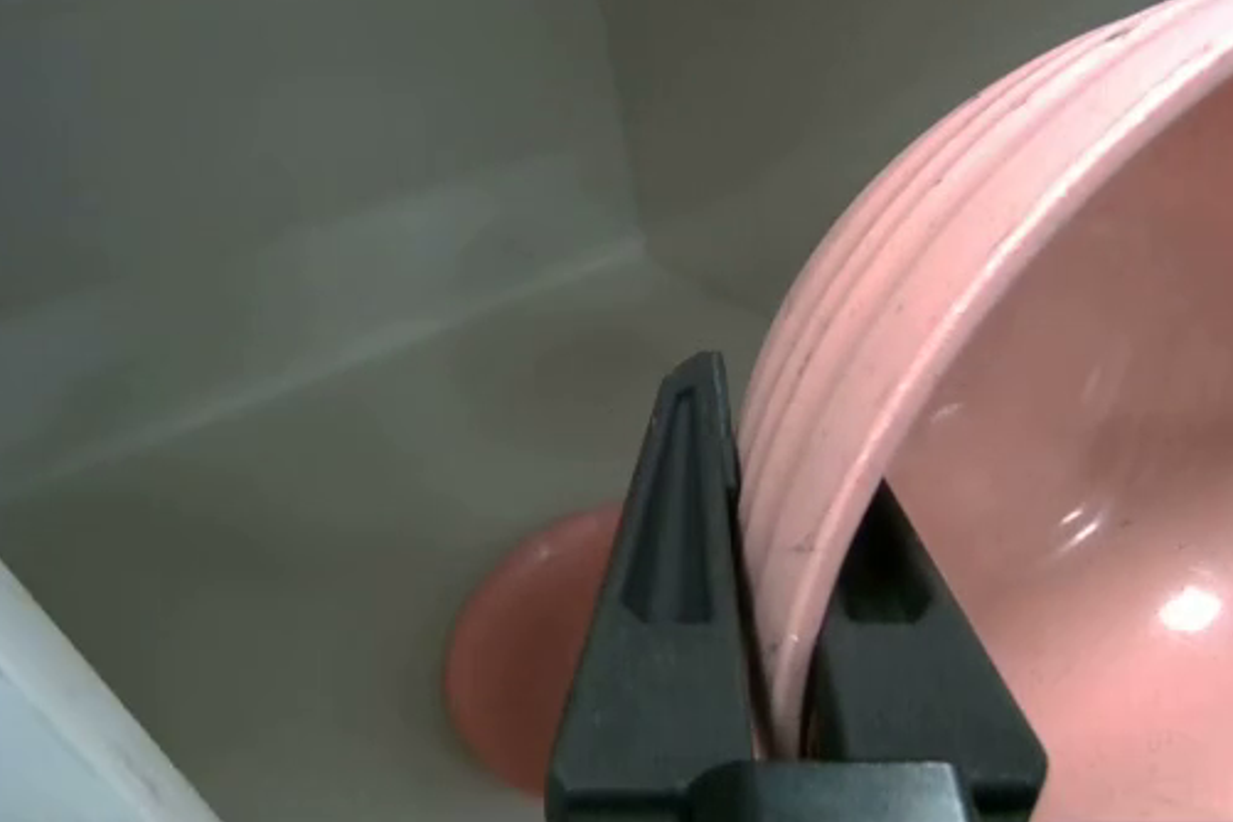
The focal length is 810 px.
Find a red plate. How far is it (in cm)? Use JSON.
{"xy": [530, 682], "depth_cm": 34.4}
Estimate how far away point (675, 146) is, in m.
0.60
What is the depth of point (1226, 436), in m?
0.16
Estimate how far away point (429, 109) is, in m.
0.54
